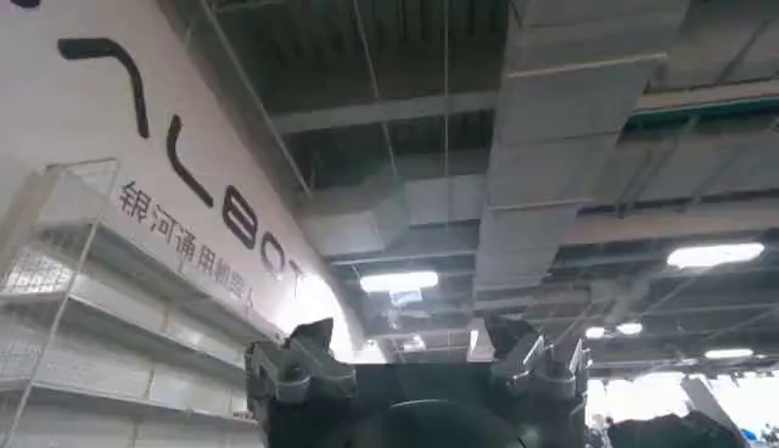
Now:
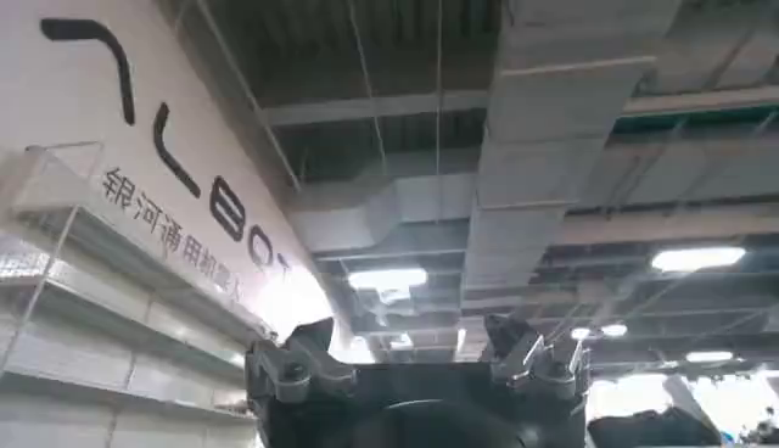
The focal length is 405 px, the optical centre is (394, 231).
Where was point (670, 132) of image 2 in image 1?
[683, 127]
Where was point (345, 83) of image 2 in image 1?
[352, 89]
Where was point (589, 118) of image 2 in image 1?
[600, 117]
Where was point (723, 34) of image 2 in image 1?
[736, 27]
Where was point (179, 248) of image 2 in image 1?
[194, 258]
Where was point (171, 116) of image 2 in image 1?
[183, 128]
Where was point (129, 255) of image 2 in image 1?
[147, 267]
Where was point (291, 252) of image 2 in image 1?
[303, 257]
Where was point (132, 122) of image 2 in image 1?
[146, 136]
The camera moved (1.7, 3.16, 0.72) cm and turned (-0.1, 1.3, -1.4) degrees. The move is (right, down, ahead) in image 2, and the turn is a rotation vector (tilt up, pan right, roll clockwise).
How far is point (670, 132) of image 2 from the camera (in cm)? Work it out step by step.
Match in image 1: (683, 127)
Lens distortion: small
Corrected for the turn = (683, 127) rotated by (0.1, -1.3, 1.4) degrees = (672, 135)
Shift in y = 135 - 132 = 3 px, too small to triangulate
Estimated depth ~ 445.9 cm
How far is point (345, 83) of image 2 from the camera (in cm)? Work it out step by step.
Match in image 1: (352, 89)
Lens distortion: small
Corrected for the turn = (352, 89) rotated by (0.1, -1.3, 1.4) degrees = (346, 87)
Shift in y = 87 - 83 = 4 px, too small to triangulate
Estimated depth ~ 421.5 cm
